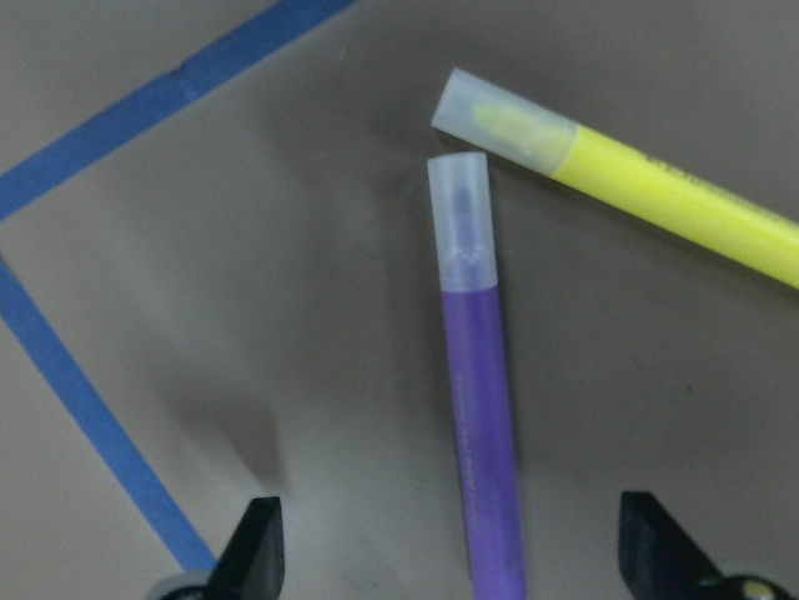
Q1. If someone viewed this photo upside down, would the purple pen located at (481, 413) look higher than the yellow pen located at (651, 186) to them?
A1. yes

Q2. If a line-scan sensor read this frame column by column starting from the left edge, which would it capture first, the purple pen located at (481, 413) or the yellow pen located at (651, 186)?
A2. the purple pen

Q3. From the camera's view, which of the two is not the rightmost: the purple pen located at (481, 413) or the yellow pen located at (651, 186)?
A3. the purple pen

